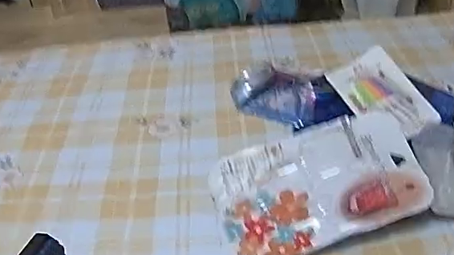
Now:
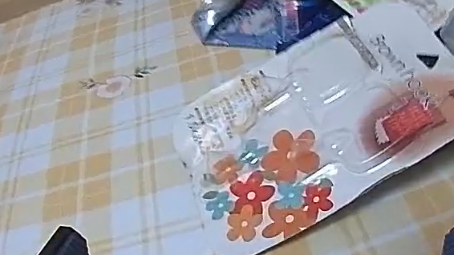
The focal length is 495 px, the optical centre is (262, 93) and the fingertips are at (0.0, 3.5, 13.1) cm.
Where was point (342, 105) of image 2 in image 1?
[331, 180]
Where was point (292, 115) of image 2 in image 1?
[296, 180]
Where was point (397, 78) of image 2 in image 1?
[373, 168]
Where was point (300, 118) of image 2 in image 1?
[301, 183]
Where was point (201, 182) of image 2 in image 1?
[224, 214]
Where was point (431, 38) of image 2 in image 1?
[404, 144]
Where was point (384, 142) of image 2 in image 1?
[354, 210]
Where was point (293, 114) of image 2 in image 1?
[297, 179]
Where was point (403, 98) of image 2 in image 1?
[373, 183]
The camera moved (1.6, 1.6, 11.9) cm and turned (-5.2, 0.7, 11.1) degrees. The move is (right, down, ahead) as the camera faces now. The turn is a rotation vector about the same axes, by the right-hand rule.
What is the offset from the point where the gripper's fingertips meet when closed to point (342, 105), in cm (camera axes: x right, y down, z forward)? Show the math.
In image 1: (331, 180)
Lens distortion: too large to triangulate
Depth by eye ≈ 26.4 cm
Right of the camera = (x - centre x) * depth / focal length = (342 - 262) * 26.4 / 495 = 4.3 cm
Down from the camera = (y - centre y) * depth / focal length = (105 - 93) * 26.4 / 495 = 0.6 cm
Offset = (right, down, depth) - fingertips = (4.3, 0.6, 26.4) - (0.0, 3.5, 13.1) = (4.3, -2.9, 13.3) cm
Between the fingers? no
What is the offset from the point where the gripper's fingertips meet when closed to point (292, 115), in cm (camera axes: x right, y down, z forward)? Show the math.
In image 1: (296, 180)
Lens distortion: too large to triangulate
Depth by eye ≈ 27.4 cm
Right of the camera = (x - centre x) * depth / focal length = (292 - 262) * 27.4 / 495 = 1.7 cm
Down from the camera = (y - centre y) * depth / focal length = (115 - 93) * 27.4 / 495 = 1.2 cm
Offset = (right, down, depth) - fingertips = (1.7, 1.2, 27.4) - (0.0, 3.5, 13.1) = (1.7, -2.3, 14.3) cm
Between the fingers? no
